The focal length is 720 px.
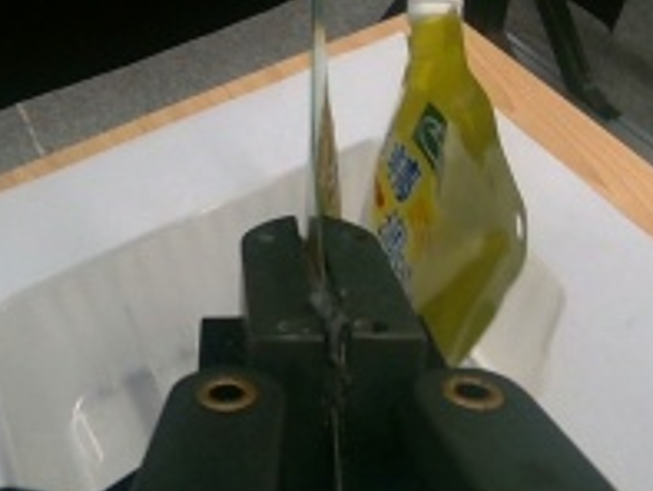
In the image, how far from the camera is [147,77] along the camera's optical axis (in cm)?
151.8

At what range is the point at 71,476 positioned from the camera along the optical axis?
1.173ft

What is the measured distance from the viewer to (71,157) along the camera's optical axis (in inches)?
20.60

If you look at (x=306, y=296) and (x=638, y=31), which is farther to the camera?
(x=638, y=31)

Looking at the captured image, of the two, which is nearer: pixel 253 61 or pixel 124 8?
pixel 124 8

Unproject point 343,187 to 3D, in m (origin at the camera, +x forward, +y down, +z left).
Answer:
(0.385, -0.031, -0.008)

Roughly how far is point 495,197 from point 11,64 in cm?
124.8

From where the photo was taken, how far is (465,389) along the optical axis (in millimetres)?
74

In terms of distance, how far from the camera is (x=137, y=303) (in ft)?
1.185

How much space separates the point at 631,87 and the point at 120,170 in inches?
51.61

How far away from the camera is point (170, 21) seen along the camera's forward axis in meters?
1.378

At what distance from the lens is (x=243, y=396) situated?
0.072 meters

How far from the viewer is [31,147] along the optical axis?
1.403m

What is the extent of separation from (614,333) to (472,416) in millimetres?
372

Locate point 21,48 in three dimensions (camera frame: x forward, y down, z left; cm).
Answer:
(123.9, -35.7, 55.1)

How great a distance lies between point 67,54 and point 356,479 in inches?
53.80

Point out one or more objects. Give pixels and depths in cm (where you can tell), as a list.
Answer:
- held pouch (323, 157)
- bin (87, 336): 35.7 cm
- yellow pouch (442, 190): 25.9 cm

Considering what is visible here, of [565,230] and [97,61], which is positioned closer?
[565,230]
